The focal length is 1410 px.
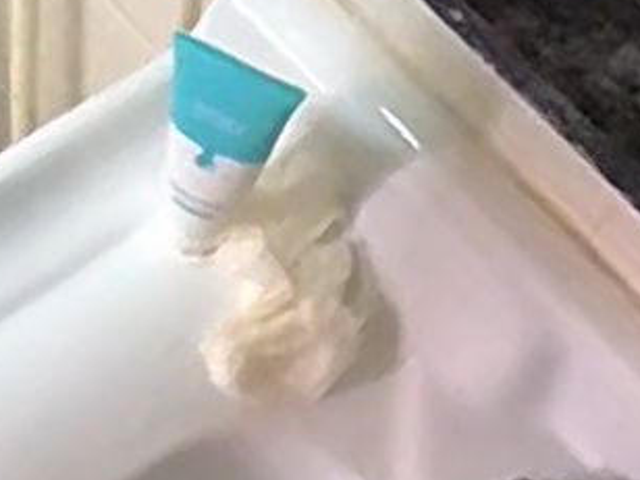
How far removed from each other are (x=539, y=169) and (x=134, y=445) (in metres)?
0.233

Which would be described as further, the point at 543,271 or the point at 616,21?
the point at 543,271

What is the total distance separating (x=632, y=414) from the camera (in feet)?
2.221

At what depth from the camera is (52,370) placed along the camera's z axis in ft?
2.288

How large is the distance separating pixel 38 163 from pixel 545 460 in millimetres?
284

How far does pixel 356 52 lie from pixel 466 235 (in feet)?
0.342

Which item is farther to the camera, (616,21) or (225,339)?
(225,339)

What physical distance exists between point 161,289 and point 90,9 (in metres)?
0.359

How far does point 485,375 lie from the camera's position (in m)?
0.704

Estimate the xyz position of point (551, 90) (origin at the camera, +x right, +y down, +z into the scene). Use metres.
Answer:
(0.069, -0.046, 0.439)

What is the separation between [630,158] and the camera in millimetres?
431

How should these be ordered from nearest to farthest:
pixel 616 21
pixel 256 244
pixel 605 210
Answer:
pixel 616 21 < pixel 605 210 < pixel 256 244

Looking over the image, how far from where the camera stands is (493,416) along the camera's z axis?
704mm

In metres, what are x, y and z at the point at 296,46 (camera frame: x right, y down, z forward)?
(-0.012, -0.099, 0.721)

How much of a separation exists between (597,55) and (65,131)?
1.121 feet

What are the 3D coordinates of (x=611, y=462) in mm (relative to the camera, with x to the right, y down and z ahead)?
(133, 102, 688)

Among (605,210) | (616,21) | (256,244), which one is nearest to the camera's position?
(616,21)

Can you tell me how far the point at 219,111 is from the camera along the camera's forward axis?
0.616 m

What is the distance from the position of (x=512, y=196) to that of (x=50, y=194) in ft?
0.743

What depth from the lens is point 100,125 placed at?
0.714 metres

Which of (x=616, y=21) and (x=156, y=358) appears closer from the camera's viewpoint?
(x=616, y=21)

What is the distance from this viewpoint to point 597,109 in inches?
17.13

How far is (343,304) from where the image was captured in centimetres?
71.4
